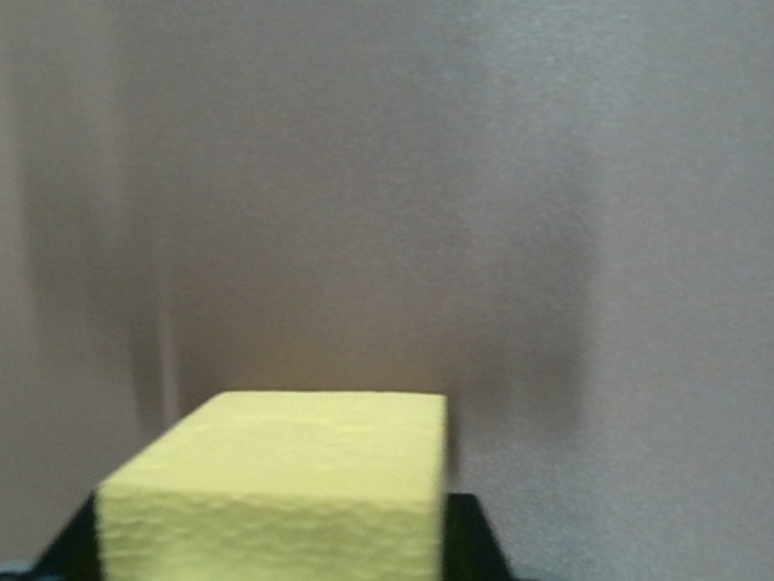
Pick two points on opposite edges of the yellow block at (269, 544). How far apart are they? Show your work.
Real size ≈ 5.8 cm
Opposite edges: (100, 544), (439, 544)
Size in the image = 439 - 100 = 339 px
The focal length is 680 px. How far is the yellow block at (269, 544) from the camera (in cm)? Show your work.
Depth = focal length · real size / size in the image = 680 · 5.8 / 339 = 11.6 cm
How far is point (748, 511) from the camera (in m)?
0.161
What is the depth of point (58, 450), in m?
0.193
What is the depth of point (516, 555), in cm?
17.2
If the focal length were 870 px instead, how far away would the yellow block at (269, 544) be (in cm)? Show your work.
Depth = focal length · real size / size in the image = 870 · 5.8 / 339 = 14.9 cm
